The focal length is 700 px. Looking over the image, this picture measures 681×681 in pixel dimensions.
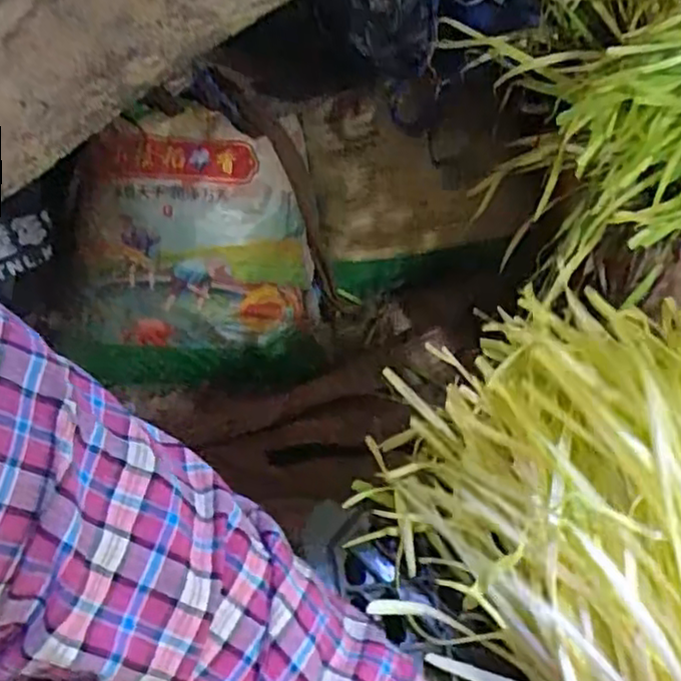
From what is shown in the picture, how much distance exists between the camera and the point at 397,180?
0.905 m

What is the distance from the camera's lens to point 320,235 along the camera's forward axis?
37.16 inches

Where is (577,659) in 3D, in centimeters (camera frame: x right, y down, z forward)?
(12.8, 17.3, 38.1)

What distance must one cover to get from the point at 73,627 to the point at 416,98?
0.717 metres

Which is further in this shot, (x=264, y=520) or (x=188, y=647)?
(x=264, y=520)

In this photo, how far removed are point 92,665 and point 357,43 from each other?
2.153 feet

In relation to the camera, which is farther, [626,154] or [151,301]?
[151,301]

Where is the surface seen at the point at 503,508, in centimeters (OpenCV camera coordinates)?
(10.4, 10.7, 44.7)

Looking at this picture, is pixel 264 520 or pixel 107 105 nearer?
pixel 264 520

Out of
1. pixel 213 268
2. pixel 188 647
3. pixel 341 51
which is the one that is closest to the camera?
pixel 188 647

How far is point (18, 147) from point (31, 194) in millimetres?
324

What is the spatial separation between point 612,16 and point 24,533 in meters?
0.647

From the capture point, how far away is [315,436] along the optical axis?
91.8 centimetres

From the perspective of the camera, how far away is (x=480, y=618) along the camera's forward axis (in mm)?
464

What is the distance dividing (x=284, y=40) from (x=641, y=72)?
14.20 inches

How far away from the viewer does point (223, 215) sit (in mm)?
814

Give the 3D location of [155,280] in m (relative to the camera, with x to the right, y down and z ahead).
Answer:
(-0.217, -0.070, 0.824)

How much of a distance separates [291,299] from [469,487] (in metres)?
0.470

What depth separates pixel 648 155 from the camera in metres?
0.560

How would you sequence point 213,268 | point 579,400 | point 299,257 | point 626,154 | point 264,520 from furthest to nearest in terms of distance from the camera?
point 299,257 → point 213,268 → point 626,154 → point 579,400 → point 264,520

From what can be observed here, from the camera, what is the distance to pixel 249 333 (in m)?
0.858

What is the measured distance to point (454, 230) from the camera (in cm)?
90.5

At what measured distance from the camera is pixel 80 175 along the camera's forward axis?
0.801 meters
